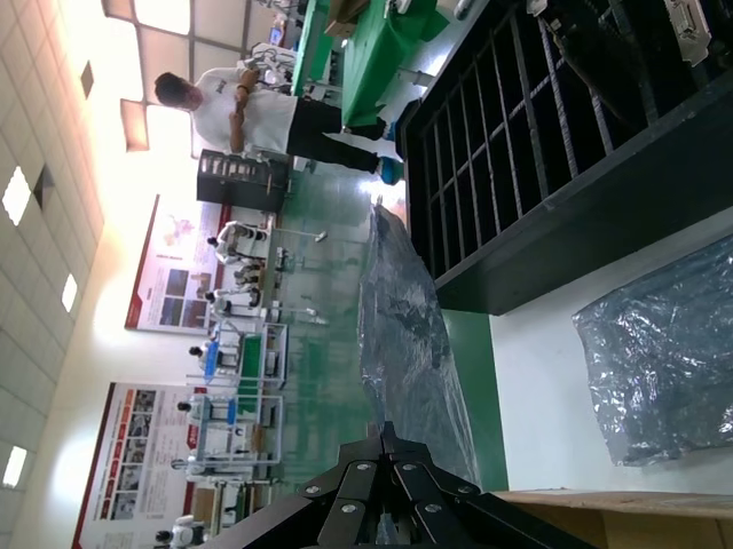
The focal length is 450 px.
What's the depth of point (174, 475) in this frame? (Unit: m)
Estimated at 6.33 m.
What's the depth of point (134, 130) in this frame? (Unit: m)
Estimated at 7.83 m.
What's the depth of point (158, 331) in this frame? (Unit: m)
Estimated at 6.86 m.
